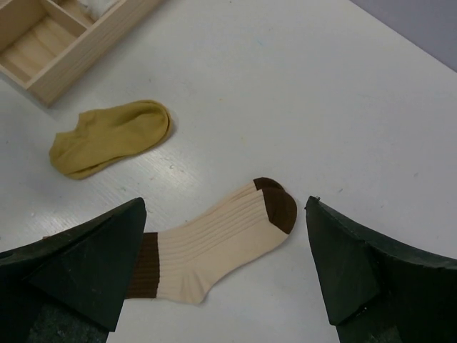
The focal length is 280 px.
**Question:** After applying np.flipud to the image, which would appear higher, the mustard sock seen at (108, 135) or the long ribbed beige sock seen at (183, 260)? Answer in JSON.
**Answer:** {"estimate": "the long ribbed beige sock"}

**Question:** Scanning sideways across the image, starting from which edge, left or right, would the mustard sock seen at (108, 135) turn up sooner? Answer in JSON.
**Answer:** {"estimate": "left"}

**Question:** If the image were spun a whole turn in its own plane, would the mustard sock seen at (108, 135) lie to the right or left of the long ribbed beige sock seen at (183, 260)? Answer in JSON.
**Answer:** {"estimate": "left"}

